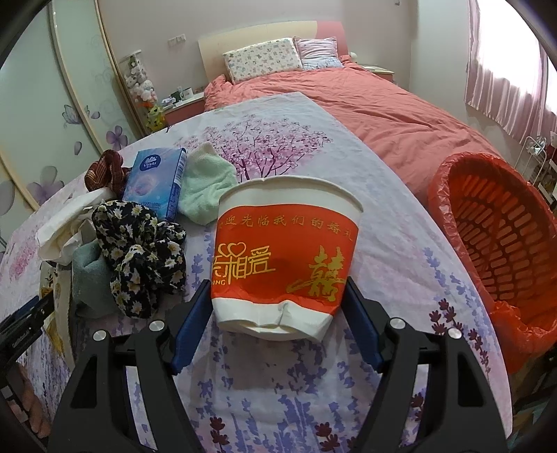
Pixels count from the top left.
(1) Depth estimate for point x=235, y=253, please.
Options: 0.039 meters | 0.103 meters | 0.167 meters | 0.064 meters
Solution: 0.103 meters
(2) Compared with point x=368, y=79, is point x=254, y=384 closer to the camera?
Options: No | Yes
Solution: Yes
(3) Say the depth of point x=331, y=203.
Options: 0.106 meters | 0.209 meters
Solution: 0.106 meters
(4) Tell me which of point x=104, y=283 and point x=150, y=128 sits nearer to the lens.
Options: point x=104, y=283 | point x=150, y=128
Solution: point x=104, y=283
